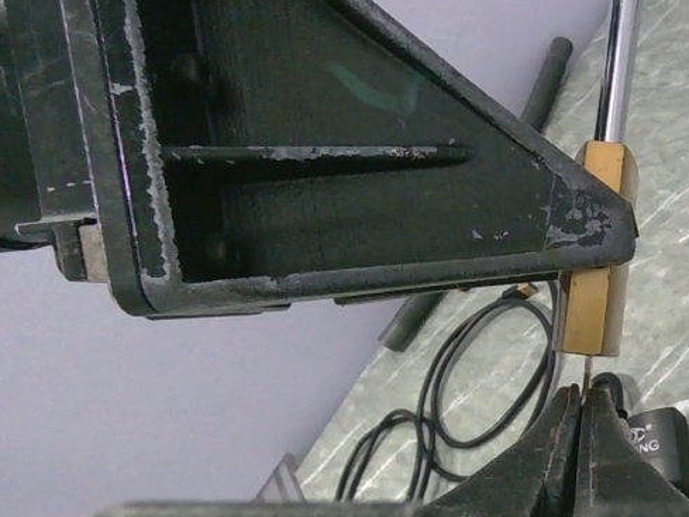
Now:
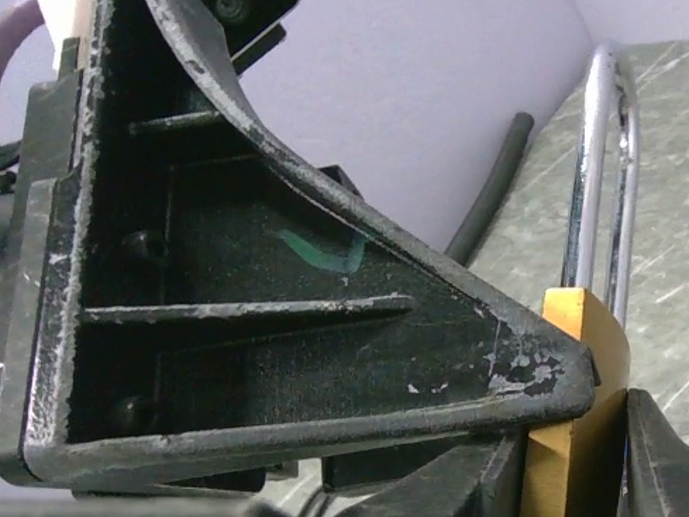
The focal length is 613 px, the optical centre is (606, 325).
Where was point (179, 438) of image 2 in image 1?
moved
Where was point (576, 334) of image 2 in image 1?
moved
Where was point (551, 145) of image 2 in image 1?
[588, 71]
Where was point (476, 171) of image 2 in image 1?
[514, 106]
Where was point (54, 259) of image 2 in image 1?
moved
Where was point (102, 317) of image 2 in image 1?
moved
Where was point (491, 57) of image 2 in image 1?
out of view
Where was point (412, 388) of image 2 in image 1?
moved
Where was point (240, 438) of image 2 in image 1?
moved
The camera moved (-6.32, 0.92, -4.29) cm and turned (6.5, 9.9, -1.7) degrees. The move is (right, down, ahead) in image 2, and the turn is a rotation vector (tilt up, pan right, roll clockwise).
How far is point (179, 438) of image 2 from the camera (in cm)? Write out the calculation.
Same point in image 1: it moved, so can't triangulate
Depth ~ 9.2 cm
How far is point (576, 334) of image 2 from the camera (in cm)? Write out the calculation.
Same point in image 1: it moved, so can't triangulate
Depth ~ 11.5 cm
